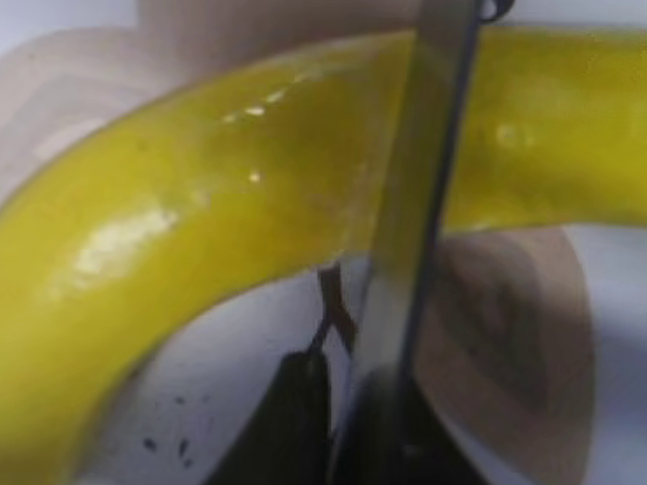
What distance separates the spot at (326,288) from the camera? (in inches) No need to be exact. 6in
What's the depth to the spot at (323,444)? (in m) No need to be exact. 0.10m
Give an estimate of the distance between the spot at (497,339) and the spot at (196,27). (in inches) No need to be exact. 3in
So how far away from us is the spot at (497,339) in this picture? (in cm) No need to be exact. 16cm
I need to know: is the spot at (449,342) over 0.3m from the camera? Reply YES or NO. NO
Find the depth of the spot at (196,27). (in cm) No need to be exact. 15cm
